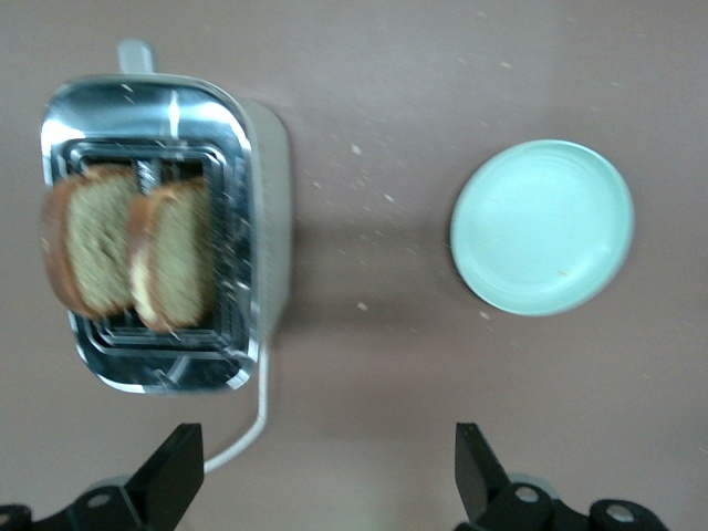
Operator: Quick check: width of the blue plate?
(A) 0.202 m
(B) 0.059 m
(C) 0.109 m
(D) 0.373 m
Robot: A
